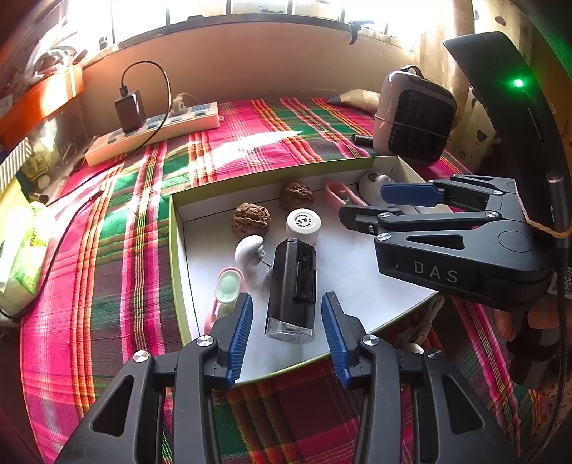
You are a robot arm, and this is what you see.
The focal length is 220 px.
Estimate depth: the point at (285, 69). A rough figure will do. 0.41 m or so.
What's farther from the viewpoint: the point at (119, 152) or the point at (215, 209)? The point at (119, 152) sits farther back.
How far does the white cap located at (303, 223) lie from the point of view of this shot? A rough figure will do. It's 0.17 m away.
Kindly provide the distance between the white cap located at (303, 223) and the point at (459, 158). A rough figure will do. Somewhere around 0.93 m.
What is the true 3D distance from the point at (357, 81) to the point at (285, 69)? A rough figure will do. Roughly 0.21 m in a straight line.
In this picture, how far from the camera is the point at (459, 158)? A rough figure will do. The point at (459, 158) sits about 0.66 m away.
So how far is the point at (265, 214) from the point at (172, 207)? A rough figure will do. It comes to 0.07 m.
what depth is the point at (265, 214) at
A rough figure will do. Roughly 0.17 m.
